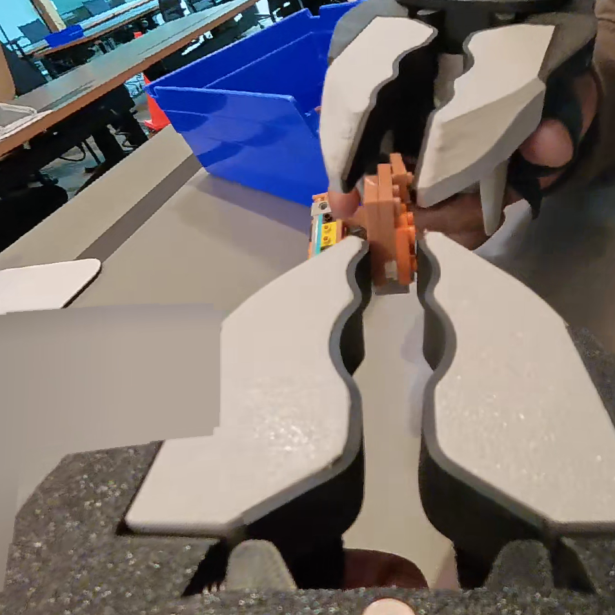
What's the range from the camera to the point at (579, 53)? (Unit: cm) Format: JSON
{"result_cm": 15}

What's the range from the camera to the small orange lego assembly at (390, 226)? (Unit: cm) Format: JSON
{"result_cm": 13}

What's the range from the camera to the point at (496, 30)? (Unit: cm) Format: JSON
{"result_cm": 17}

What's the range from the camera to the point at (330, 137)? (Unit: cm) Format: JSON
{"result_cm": 15}

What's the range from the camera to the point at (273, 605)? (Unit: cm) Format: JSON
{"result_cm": 5}

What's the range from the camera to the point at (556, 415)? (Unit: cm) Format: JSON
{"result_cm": 7}

